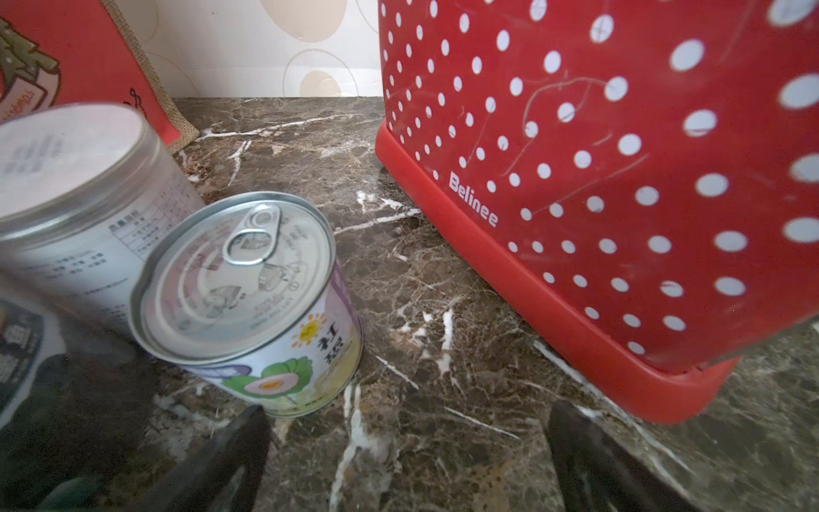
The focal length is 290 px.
Say whether the arm needs to shift left or right to align with the red polka-dot toaster at (598,139).
Right
If the end effector should aim straight at the white-lidded jar at (98,190), what in-plane move is needed?
Left: 5.0 in, up: 2.3 in
The red polka-dot toaster at (598,139) — how far ahead of the fingertips along the approach axis?
1.7 in
Tell me how much farther the gripper must advance to line up with the white-lidded jar at (98,190).
2.0 in
up or down in the cam view to aim at the red polka-dot toaster at (598,139)
Up
